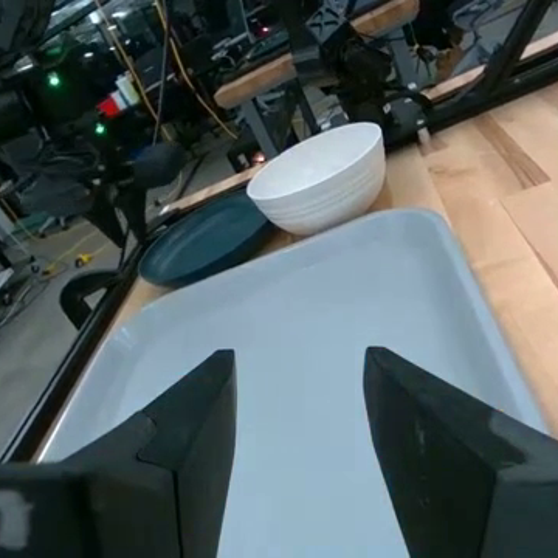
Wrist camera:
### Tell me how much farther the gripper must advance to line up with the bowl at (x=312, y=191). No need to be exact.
38 centimeters or so.

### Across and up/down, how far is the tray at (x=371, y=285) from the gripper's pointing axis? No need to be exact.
The gripper should go 8 centimeters to the right and 9 centimeters down.

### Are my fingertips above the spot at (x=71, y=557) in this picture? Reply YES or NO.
YES.

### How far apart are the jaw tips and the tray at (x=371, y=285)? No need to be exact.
Looks like 32 centimeters.

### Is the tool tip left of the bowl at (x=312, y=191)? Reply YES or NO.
YES

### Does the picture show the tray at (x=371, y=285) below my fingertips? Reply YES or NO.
NO.

